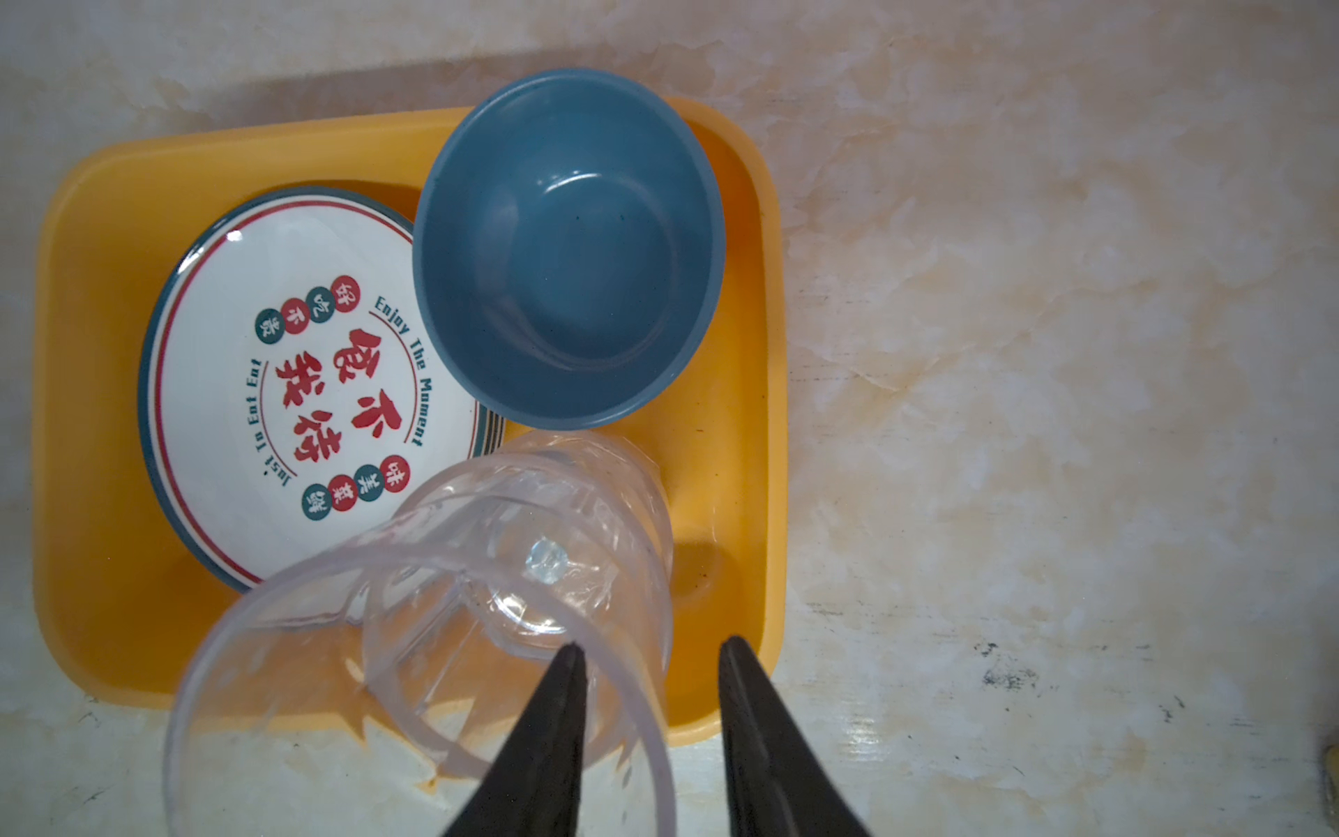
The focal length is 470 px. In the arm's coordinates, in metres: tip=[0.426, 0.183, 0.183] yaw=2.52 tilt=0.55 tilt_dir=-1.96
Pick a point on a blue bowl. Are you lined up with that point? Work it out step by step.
Blue bowl: pixel (569, 224)
Where the gripper would land: (688, 516)
Offset right in the image ~ -0.046 m
Offset up in the image ~ 0.126 m
Image right, in the arm's axes = (cos(yaw), sin(yaw)) = (cos(2.52), sin(2.52)) = (-0.813, 0.582)
Image up, in the arm's axes = (-sin(yaw), cos(yaw)) = (-0.582, -0.813)
Move = offset right * image right + offset up * image up = -0.046 * (-0.813, 0.582) + 0.126 * (-0.582, -0.813) = (-0.036, -0.129) m
Target = tip + move = (0.426, 0.183) + (-0.036, -0.129) = (0.390, 0.054) m
Length of the move = sqrt((-0.036)**2 + (-0.129)**2) = 0.134 m
Lined up (within 0.02 m)? 0.134 >= 0.02, so no
